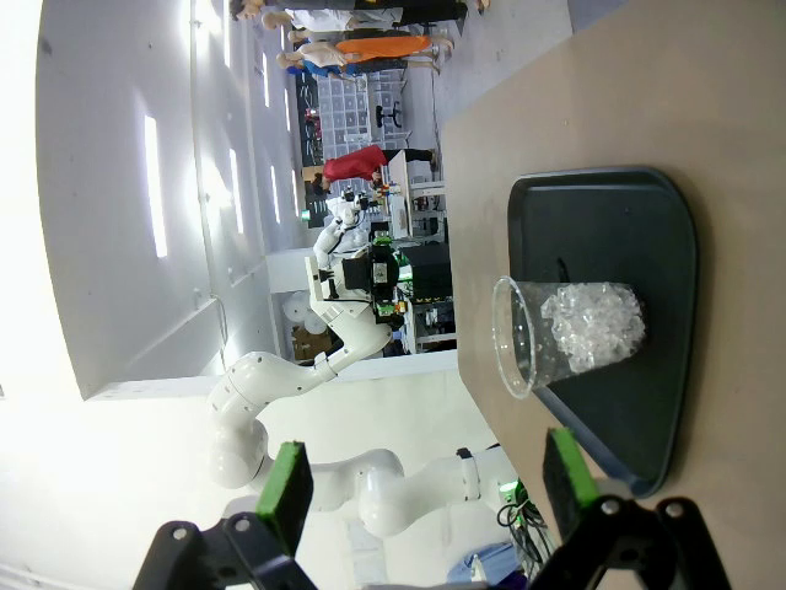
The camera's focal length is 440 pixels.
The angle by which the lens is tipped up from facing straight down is 85 degrees.
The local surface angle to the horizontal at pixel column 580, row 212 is 0 degrees.
